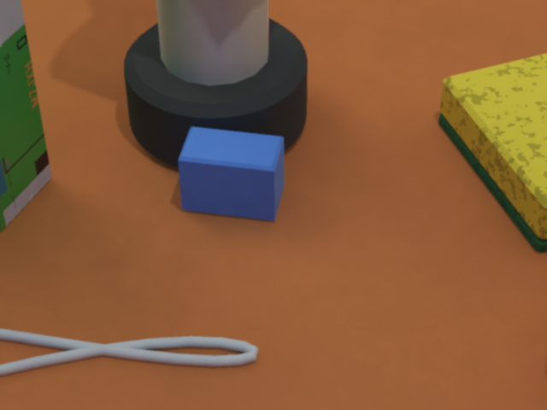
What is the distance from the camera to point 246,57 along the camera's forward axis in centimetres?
47.0

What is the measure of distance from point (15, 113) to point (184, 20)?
72mm

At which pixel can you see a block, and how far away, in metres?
[232, 173], 0.452 metres

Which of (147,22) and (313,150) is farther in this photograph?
(147,22)

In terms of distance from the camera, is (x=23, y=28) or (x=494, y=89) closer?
(x=23, y=28)

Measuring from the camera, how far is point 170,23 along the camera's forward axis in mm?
462

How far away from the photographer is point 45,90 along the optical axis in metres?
0.53

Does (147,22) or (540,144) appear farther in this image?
(147,22)

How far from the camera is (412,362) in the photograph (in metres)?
0.41

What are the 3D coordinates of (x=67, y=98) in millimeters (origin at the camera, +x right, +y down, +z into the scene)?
(-90, -46, 525)

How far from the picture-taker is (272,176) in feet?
1.48

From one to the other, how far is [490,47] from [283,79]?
4.88 inches

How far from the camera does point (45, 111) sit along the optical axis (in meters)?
0.52

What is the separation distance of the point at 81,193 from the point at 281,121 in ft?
0.28

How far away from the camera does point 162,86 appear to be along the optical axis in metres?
0.47

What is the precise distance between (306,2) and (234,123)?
0.13 meters

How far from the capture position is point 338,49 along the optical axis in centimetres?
55.1

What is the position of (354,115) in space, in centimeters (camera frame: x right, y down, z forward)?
(3.5, -3.8, 51.5)
